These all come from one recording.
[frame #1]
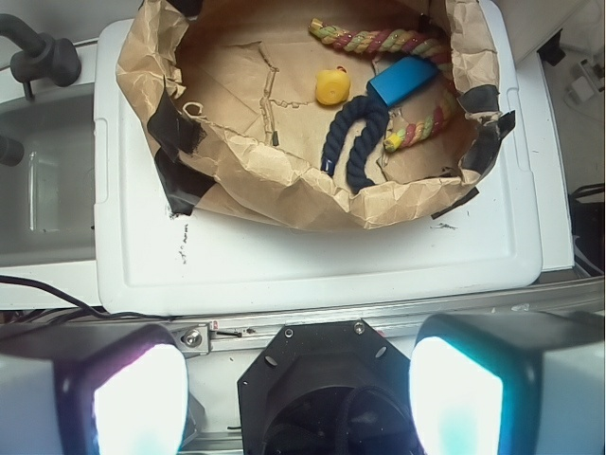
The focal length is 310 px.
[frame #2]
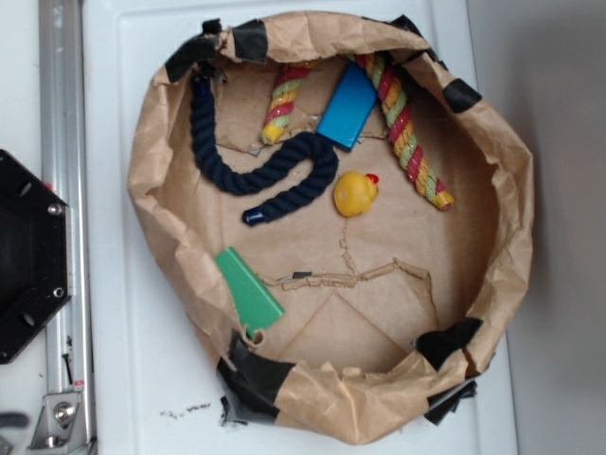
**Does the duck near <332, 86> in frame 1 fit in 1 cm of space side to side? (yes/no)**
No

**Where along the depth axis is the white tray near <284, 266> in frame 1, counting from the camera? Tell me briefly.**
27.4 cm from the camera.

